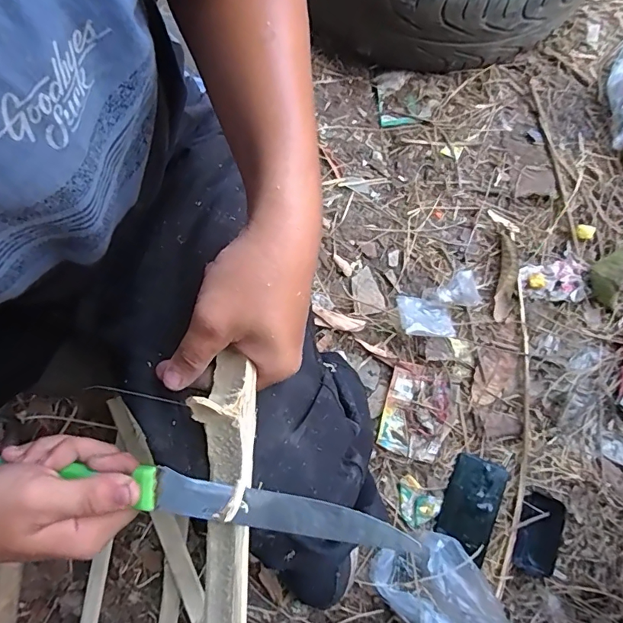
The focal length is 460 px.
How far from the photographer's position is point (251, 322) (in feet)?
0.787

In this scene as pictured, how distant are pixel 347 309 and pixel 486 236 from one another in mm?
279

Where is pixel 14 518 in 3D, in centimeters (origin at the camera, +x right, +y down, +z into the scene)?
(-15.3, 10.7, 22.6)

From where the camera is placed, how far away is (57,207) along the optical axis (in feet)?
0.834

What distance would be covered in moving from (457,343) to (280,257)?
60.0 cm

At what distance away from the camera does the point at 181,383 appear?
0.263m

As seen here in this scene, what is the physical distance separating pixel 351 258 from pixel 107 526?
23.32 inches

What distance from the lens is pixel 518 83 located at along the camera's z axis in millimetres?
863

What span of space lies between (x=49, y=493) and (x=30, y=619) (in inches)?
23.34

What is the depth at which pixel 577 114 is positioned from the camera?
0.853 metres

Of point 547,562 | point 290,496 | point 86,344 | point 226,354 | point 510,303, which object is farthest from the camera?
point 510,303

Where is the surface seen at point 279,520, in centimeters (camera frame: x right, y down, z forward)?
(-1.7, 10.5, 23.0)

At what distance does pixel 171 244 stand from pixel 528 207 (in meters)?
0.690

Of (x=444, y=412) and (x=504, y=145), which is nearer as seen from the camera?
(x=444, y=412)

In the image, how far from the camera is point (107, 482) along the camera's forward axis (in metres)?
0.241

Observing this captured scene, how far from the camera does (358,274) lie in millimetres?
767

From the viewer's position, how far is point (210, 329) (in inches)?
9.46

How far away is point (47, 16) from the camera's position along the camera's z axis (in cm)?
17.9

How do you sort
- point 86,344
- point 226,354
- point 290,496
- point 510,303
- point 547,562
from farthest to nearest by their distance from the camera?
point 510,303
point 547,562
point 86,344
point 226,354
point 290,496

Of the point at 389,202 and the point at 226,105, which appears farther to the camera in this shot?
the point at 389,202

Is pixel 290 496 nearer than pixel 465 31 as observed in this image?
Yes

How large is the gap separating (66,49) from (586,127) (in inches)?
35.25

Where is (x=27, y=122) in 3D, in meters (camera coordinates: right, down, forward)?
(-0.129, -0.086, 0.199)
